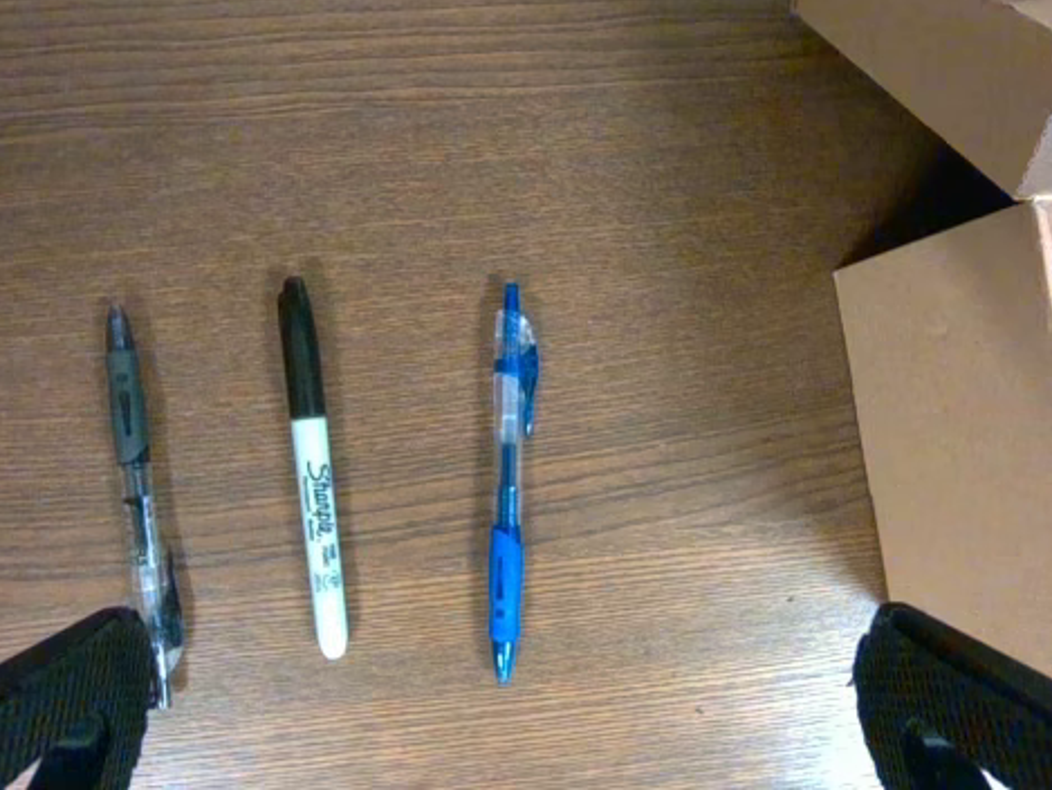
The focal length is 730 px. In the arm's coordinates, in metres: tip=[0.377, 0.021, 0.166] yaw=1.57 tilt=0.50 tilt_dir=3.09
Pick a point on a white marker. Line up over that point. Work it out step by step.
White marker: at (294, 306)
Where the gripper would land: (499, 500)
Offset right in the image: about -0.074 m
Offset up in the image: about 0.069 m
Image right, in the arm's axes = (cos(yaw), sin(yaw)) = (cos(1.57), sin(1.57)) = (0.001, 1.000)
Image up, in the arm's axes = (-sin(yaw), cos(yaw)) = (-1.000, 0.001)
Move = offset right * image right + offset up * image up = -0.074 * (0.001, 1.000) + 0.069 * (-1.000, 0.001) = (-0.069, -0.074) m
Target = tip + move = (0.377, 0.021) + (-0.069, -0.074) = (0.308, -0.053) m
Length of the move = sqrt((-0.069)^2 + (-0.074)^2) = 0.101 m
Lined up before moving (within 0.02 m)? 0.101 >= 0.02, so no
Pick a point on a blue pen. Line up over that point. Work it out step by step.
Blue pen: at (519, 360)
Where the gripper would land: (499, 500)
Offset right in the image: about 0.006 m
Offset up in the image: about 0.051 m
Image right, in the arm's axes = (cos(yaw), sin(yaw)) = (cos(1.57), sin(1.57)) = (0.001, 1.000)
Image up, in the arm's axes = (-sin(yaw), cos(yaw)) = (-1.000, 0.001)
Move = offset right * image right + offset up * image up = 0.006 * (0.001, 1.000) + 0.051 * (-1.000, 0.001) = (-0.051, 0.006) m
Target = tip + move = (0.377, 0.021) + (-0.051, 0.006) = (0.326, 0.027) m
Length of the move = sqrt((-0.051)^2 + 0.006^2) = 0.051 m
Lined up before moving (within 0.02 m)? 0.051 >= 0.02, so no
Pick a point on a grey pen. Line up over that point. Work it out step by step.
Grey pen: at (153, 575)
Where the gripper would land: (499, 500)
Offset right in the image: about -0.123 m
Offset up in the image: about -0.028 m
Image right, in the arm's axes = (cos(yaw), sin(yaw)) = (cos(1.57), sin(1.57)) = (0.001, 1.000)
Image up, in the arm's axes = (-sin(yaw), cos(yaw)) = (-1.000, 0.001)
Move = offset right * image right + offset up * image up = -0.123 * (0.001, 1.000) + (-0.028) * (-1.000, 0.001) = (0.028, -0.123) m
Target = tip + move = (0.377, 0.021) + (0.028, -0.123) = (0.405, -0.102) m
Length of the move = sqrt(0.028^2 + (-0.123)^2) = 0.126 m
Lined up before moving (within 0.02 m)? 0.126 >= 0.02, so no
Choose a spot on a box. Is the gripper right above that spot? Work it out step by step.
Box: at (1041, 322)
Where the gripper would land: (499, 500)
Offset right in the image: about 0.135 m
Offset up in the image: about 0.056 m
Image right, in the arm's axes = (cos(yaw), sin(yaw)) = (cos(1.57), sin(1.57)) = (0.001, 1.000)
Image up, in the arm's axes = (-sin(yaw), cos(yaw)) = (-1.000, 0.001)
Move = offset right * image right + offset up * image up = 0.135 * (0.001, 1.000) + 0.056 * (-1.000, 0.001) = (-0.056, 0.135) m
Target = tip + move = (0.377, 0.021) + (-0.056, 0.135) = (0.321, 0.156) m
Length of the move = sqrt((-0.056)^2 + 0.135^2) = 0.146 m
Lined up (within 0.02 m)? 0.146 >= 0.02, so no
